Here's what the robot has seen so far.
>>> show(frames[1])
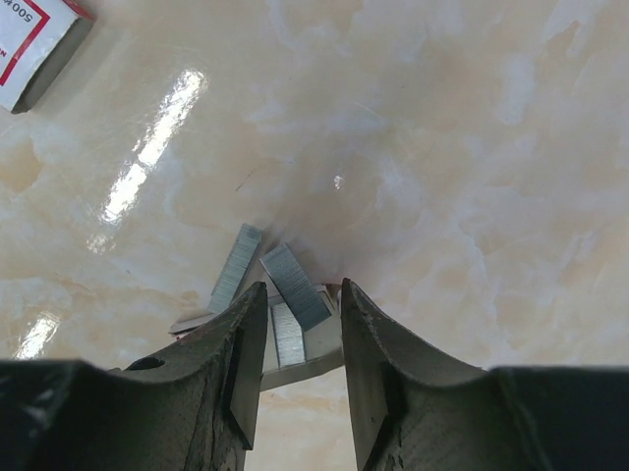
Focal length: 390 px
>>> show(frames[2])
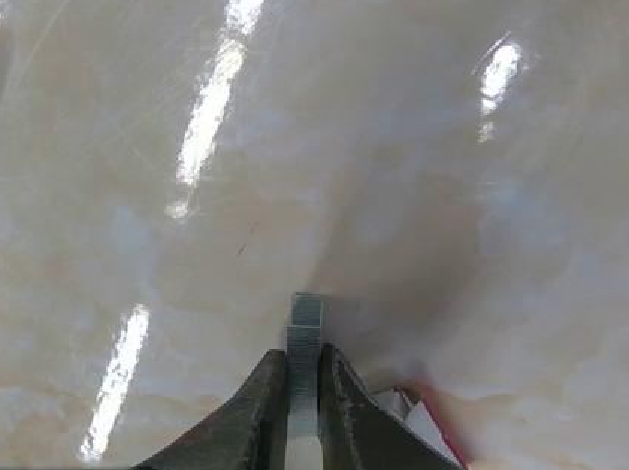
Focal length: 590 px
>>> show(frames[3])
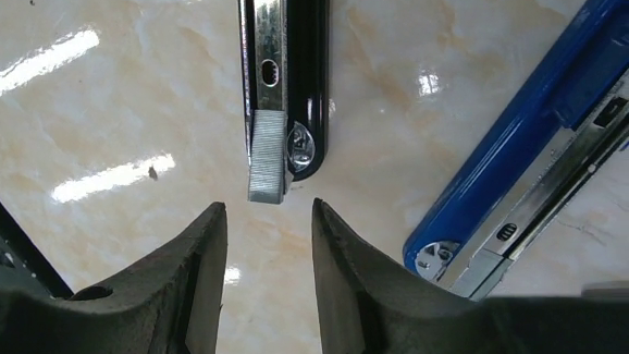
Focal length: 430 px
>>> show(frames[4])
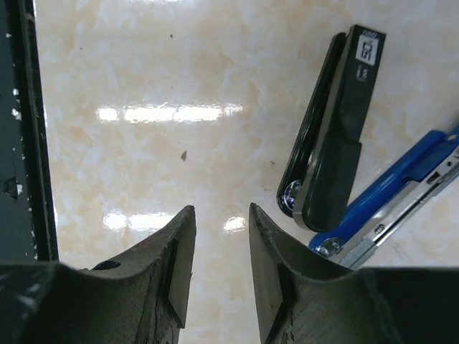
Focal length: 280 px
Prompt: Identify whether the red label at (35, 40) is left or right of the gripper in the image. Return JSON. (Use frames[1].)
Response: {"result": "left"}

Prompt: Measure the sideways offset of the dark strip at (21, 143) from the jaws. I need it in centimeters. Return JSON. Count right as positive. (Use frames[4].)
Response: {"right_cm": -17.7}

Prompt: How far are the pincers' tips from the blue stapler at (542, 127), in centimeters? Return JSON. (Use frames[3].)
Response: {"result_cm": 10.5}

